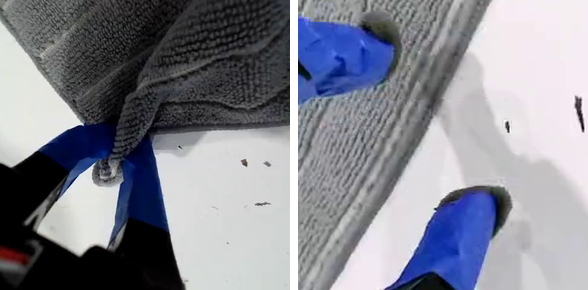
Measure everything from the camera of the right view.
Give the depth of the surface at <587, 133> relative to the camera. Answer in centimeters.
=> 14.3 centimeters
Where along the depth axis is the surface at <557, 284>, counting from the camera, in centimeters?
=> 15.4 centimeters
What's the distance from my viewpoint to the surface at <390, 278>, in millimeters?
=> 195 millimeters
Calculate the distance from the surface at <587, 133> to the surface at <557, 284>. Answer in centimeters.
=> 4.5 centimeters
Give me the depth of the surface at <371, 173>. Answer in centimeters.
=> 19.2 centimeters
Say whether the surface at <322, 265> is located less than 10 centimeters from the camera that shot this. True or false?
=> false
